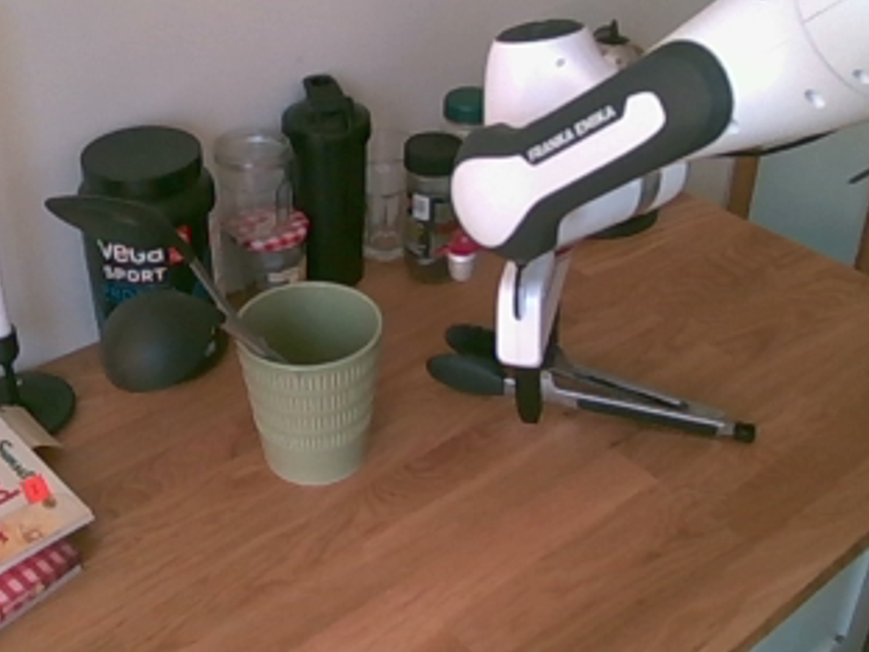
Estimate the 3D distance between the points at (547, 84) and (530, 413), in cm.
30.8
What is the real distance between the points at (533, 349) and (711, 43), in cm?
34.0
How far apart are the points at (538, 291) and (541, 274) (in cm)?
1.6
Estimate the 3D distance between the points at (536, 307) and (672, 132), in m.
0.271
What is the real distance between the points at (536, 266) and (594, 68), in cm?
16.6
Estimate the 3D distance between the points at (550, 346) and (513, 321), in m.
0.183
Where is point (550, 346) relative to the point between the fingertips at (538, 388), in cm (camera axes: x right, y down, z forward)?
1.4, -3.6, 2.2
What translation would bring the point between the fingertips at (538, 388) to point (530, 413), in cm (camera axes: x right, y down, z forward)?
-1.5, 1.6, -4.4
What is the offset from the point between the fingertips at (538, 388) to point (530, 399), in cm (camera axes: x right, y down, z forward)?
-1.8, 0.2, -5.6
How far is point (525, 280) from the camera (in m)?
0.863
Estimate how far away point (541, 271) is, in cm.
87.0
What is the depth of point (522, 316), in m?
0.864
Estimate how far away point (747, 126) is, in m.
0.601
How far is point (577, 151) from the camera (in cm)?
67.5
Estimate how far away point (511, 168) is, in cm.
72.7
